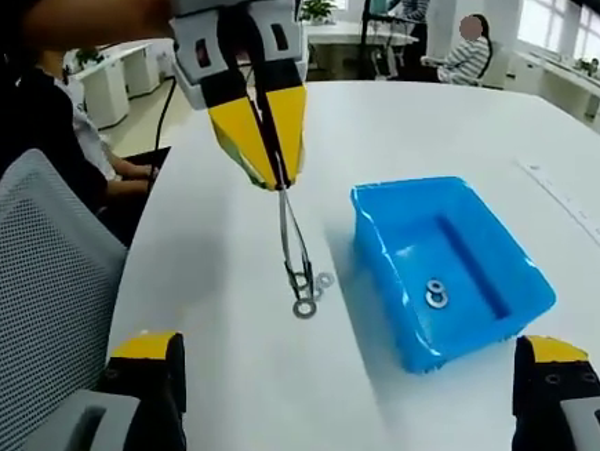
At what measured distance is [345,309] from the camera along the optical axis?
227 millimetres

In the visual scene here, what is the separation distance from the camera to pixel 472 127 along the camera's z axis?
487 mm

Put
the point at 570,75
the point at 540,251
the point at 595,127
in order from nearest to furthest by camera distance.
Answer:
the point at 540,251, the point at 595,127, the point at 570,75

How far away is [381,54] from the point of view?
1.974 meters

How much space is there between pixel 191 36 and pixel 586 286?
42.0 cm

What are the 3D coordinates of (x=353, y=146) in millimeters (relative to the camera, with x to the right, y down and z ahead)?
(80, -119, 426)

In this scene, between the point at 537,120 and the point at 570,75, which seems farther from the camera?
the point at 570,75

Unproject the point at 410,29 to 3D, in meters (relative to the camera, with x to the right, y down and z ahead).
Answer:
(0.826, -1.591, 1.848)

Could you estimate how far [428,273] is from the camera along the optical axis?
9.53 inches

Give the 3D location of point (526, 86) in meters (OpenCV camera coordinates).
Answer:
(2.258, -1.439, 2.066)

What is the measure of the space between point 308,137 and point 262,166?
0.345 metres

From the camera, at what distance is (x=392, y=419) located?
15.6 centimetres

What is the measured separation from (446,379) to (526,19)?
17.959 feet

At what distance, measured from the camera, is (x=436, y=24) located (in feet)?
10.468

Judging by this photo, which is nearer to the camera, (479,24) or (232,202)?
(232,202)

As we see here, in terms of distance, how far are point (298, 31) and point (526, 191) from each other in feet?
1.254

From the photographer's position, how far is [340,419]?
0.161 meters

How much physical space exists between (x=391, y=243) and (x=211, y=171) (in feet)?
0.853

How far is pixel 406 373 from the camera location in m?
0.181

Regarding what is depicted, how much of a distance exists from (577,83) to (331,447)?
3177mm

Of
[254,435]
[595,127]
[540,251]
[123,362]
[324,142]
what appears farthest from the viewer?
[595,127]

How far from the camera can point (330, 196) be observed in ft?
1.104
